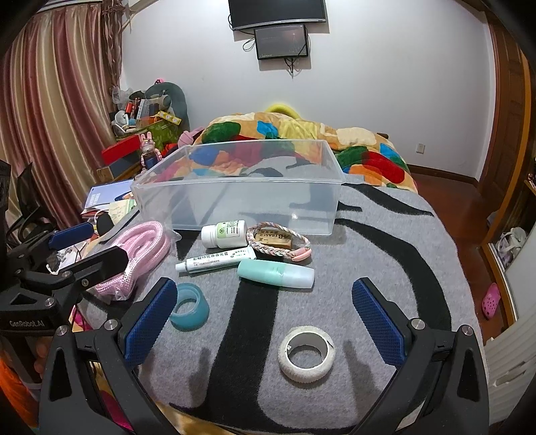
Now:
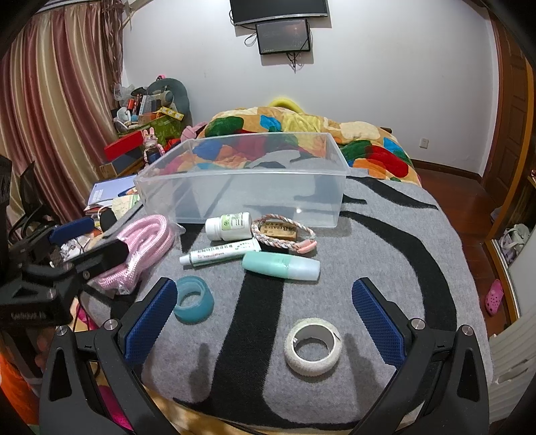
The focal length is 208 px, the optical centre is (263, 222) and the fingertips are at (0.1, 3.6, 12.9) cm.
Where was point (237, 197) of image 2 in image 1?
[233, 205]
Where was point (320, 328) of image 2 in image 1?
[313, 336]
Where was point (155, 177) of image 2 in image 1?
[152, 184]
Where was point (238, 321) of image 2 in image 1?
[232, 328]
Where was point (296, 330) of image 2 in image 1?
[290, 338]
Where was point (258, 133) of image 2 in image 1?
[255, 140]
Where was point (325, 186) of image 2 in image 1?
[320, 194]
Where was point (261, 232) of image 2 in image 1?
[256, 240]
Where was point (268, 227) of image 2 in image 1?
[264, 235]
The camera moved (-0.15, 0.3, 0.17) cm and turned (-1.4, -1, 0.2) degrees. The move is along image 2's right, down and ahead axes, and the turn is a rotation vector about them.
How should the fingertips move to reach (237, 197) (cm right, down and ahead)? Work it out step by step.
Match in image 1: (233, 205)
Lens distortion: small
Corrected for the turn = (233, 205) rotated by (1.4, 1, -0.2) degrees = (237, 200)
Parallax in y = 200 − 197 = 3 px, too small to triangulate
Depth ≈ 22.6 cm
Right of the camera = (x − centre x) × depth / focal length = (237 − 263) × 22.6 / 208 = -2.8 cm
Down from the camera = (y − centre y) × depth / focal length = (197 − 222) × 22.6 / 208 = -2.7 cm
Offset = (right, down, depth) − fingertips = (-2.8, -2.7, 22.6) − (0.1, 3.6, 12.9) = (-2.9, -6.3, 9.7) cm
Between the fingers? no
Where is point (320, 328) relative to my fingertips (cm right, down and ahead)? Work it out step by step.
Match in image 1: (313, 336)
Lens distortion: too large to triangulate
Depth ≈ 12.6 cm
Right of the camera ≈ 3.9 cm
Down from the camera ≈ 7.3 cm
Offset = (right, down, depth) − fingertips = (3.9, 7.3, 12.6) − (0.1, 3.6, 12.9) = (3.8, 3.7, -0.3) cm
Between the fingers? no
